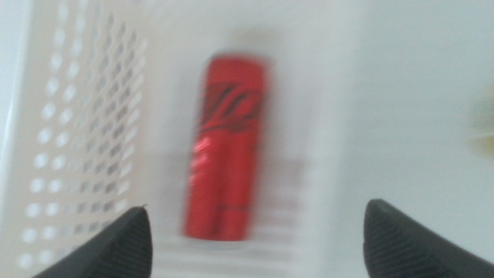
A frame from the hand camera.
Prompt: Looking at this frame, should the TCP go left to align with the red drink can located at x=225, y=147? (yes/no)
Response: Yes

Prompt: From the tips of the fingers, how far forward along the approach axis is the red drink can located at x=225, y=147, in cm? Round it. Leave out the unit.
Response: 14

